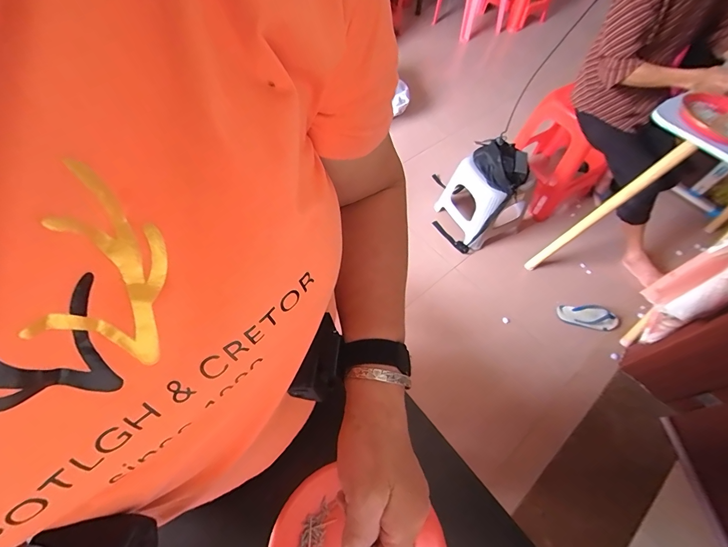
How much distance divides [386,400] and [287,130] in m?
0.201

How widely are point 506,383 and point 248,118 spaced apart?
1368 millimetres

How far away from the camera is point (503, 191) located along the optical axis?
4.477 feet

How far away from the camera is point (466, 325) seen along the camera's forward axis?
4.834 feet

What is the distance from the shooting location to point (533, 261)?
154.3cm

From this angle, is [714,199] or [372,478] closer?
[372,478]

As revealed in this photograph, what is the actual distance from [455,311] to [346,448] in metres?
1.333

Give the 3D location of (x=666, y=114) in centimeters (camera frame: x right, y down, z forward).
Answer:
(89.0, -46.8, 104.1)

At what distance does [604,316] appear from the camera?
1.443 meters

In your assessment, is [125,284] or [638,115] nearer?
[125,284]

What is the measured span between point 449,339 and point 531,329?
1.080ft

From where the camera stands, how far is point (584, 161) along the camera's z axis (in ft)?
5.842

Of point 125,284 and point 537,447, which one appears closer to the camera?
point 125,284

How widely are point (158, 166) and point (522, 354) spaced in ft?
4.789

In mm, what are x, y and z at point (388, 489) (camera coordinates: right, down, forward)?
(16, 138, 227)

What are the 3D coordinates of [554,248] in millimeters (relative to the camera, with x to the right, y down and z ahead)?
(762, -99, 1421)

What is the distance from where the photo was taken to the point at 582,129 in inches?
54.82

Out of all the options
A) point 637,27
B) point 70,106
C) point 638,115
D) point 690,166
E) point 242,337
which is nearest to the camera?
point 70,106

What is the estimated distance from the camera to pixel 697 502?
108.3cm

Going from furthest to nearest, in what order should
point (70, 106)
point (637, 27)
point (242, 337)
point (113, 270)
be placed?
point (637, 27) → point (242, 337) → point (113, 270) → point (70, 106)

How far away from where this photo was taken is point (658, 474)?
3.681 ft

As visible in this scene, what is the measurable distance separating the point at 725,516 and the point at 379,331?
4.878ft

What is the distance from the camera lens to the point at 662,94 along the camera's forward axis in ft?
3.747
